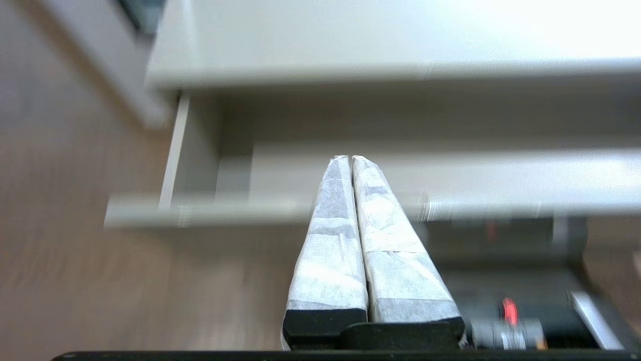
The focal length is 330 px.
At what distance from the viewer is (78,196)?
1.010 meters

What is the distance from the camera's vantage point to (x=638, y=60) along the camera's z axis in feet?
1.374

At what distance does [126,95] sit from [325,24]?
755mm

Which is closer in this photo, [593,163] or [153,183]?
[593,163]

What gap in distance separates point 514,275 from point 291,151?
19.78 inches

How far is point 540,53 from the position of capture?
1.393ft

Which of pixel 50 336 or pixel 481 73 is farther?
pixel 50 336

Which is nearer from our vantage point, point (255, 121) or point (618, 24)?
point (618, 24)

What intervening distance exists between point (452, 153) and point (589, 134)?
26.7 centimetres

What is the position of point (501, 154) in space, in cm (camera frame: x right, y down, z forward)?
(33.6, -5.7, 59.6)

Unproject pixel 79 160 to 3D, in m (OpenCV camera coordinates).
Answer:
(-0.794, -0.085, 1.065)

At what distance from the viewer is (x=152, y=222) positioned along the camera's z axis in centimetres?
35.0

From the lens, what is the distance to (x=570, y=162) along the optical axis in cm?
58.6

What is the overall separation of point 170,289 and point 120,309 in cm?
13.7

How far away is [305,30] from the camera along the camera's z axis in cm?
44.7

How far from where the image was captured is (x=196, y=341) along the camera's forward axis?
827 mm

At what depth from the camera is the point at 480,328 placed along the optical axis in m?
0.603

